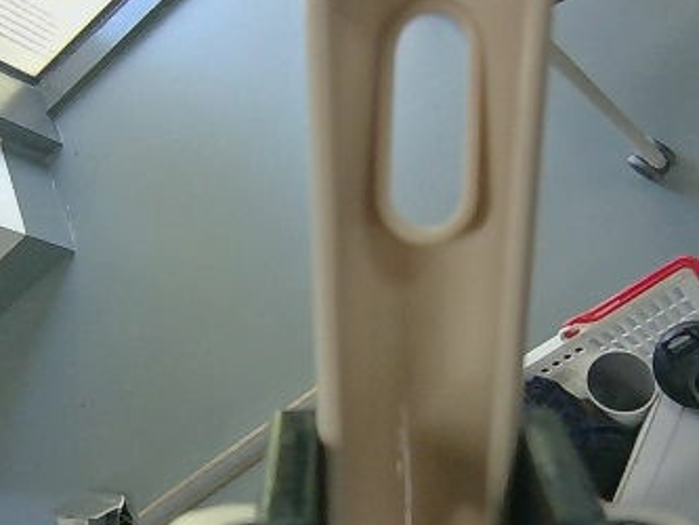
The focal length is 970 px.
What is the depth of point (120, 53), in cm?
221.2
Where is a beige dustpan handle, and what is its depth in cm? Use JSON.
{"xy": [422, 307], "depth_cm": 14.4}
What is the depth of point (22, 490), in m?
1.97
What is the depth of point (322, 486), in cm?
14.0
